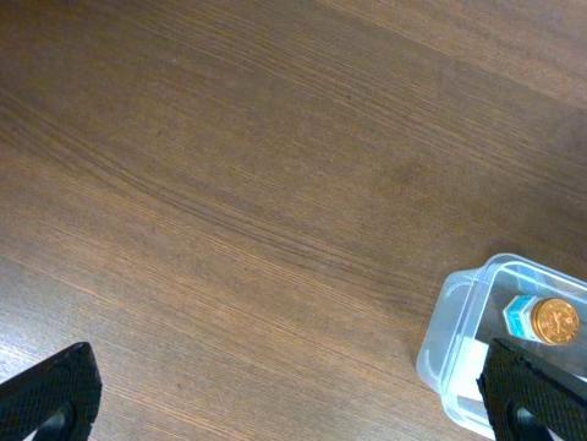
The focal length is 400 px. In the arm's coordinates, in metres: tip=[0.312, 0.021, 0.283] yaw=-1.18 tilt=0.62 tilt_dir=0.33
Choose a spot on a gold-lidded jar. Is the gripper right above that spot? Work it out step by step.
Gold-lidded jar: pixel (555, 316)
Where the gripper would land: (279, 304)
Gap right in the picture ≈ 0.237 m
Gap up in the picture ≈ -0.005 m
Picture right, in the arm's axes = (cos(yaw), sin(yaw)) = (cos(-1.18), sin(-1.18)) = (0.381, -0.925)
Picture up, in the arm's axes = (-sin(yaw), cos(yaw)) = (0.925, 0.381)
Move = gap right × picture right + gap up × picture up = 0.237 × (0.381, -0.925) + (-0.005) × (0.925, 0.381) = (0.086, -0.221) m
Target = tip + move = (0.312, 0.021) + (0.086, -0.221) = (0.398, -0.200) m
Length of the move = √(0.086² + (-0.221)²) = 0.237 m
Lined up (within 0.02 m)? 0.237 ≥ 0.02, so no
